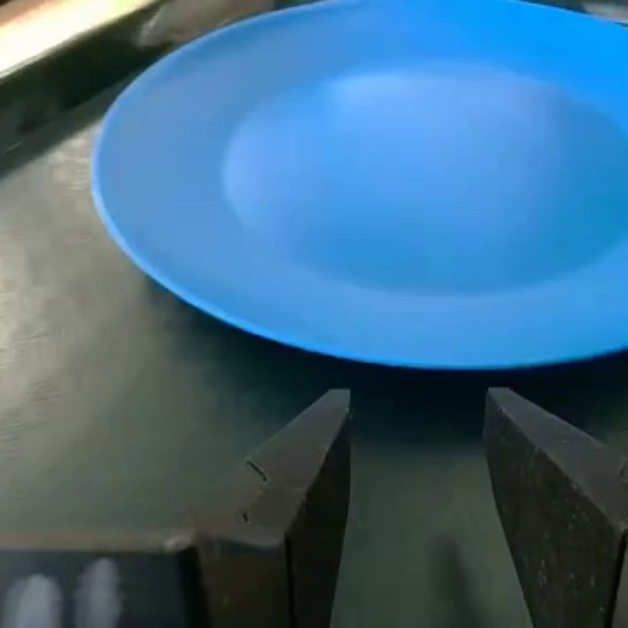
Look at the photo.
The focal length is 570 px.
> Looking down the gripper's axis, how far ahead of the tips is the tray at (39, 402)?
Still 4.1 cm.
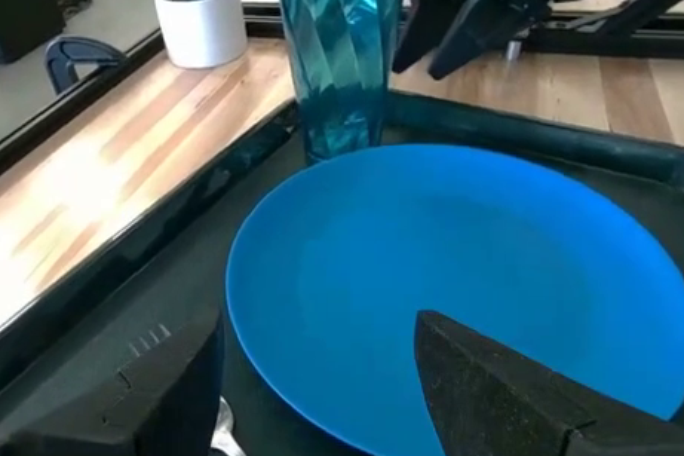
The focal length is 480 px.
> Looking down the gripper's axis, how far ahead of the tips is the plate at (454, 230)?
Still 20.8 cm.
